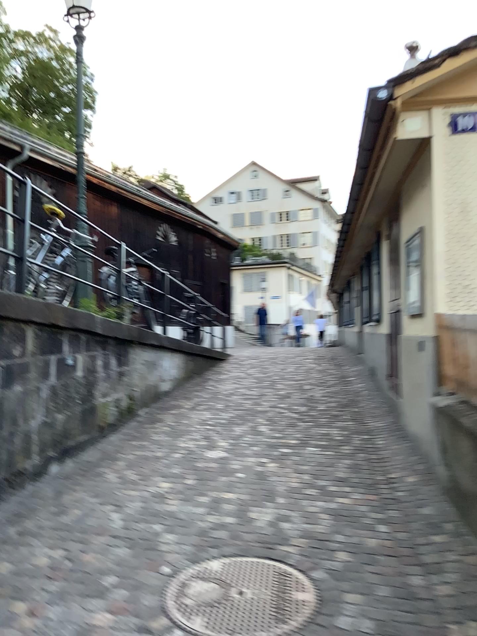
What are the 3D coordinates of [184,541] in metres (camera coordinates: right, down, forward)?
(-0.30, 1.31, 3.01)

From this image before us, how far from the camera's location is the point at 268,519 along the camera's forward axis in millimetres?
3301

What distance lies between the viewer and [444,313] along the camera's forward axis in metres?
3.93

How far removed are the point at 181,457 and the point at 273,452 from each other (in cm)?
82

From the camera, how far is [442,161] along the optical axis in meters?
4.02

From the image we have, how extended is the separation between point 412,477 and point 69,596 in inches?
102

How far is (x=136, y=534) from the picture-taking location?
10.2 feet

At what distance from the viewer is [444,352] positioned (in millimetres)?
3701

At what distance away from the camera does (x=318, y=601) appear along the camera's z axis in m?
2.43

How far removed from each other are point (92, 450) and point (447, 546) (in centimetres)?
308

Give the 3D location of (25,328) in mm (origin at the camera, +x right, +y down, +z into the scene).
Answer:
(-1586, 126, 3957)

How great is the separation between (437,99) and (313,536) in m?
3.26

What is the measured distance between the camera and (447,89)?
4.03m

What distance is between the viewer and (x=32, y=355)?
4055mm

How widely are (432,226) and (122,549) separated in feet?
10.4

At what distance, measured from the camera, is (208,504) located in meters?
3.53

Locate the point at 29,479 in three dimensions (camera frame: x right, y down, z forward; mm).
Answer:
(-1554, 1260, 3969)

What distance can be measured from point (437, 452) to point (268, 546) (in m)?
1.33
